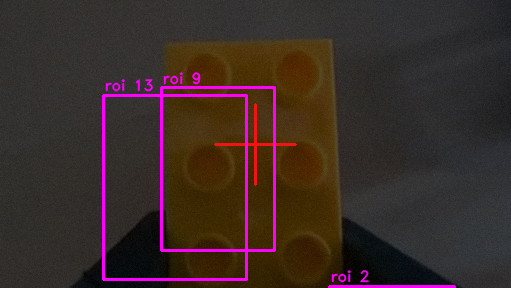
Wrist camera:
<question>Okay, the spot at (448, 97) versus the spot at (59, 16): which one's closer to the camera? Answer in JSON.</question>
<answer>{"estimate": "spot at (59, 16)"}</answer>
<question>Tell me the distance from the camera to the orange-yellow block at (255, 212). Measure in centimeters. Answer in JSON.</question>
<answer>{"estimate_cm": 9.0}</answer>
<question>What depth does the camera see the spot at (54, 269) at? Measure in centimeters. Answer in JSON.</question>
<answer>{"estimate_cm": 14.5}</answer>
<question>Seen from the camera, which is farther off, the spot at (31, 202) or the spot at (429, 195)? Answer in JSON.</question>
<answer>{"estimate": "spot at (429, 195)"}</answer>
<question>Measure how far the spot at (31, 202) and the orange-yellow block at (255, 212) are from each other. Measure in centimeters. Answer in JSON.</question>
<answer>{"estimate_cm": 8.8}</answer>
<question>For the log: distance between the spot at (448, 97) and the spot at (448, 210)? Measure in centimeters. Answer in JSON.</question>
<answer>{"estimate_cm": 4.2}</answer>
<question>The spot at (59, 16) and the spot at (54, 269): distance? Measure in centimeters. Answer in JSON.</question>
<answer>{"estimate_cm": 7.9}</answer>
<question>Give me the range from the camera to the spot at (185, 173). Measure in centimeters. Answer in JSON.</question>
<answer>{"estimate_cm": 8.9}</answer>
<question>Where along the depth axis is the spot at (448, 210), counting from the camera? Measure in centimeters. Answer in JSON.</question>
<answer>{"estimate_cm": 18.6}</answer>
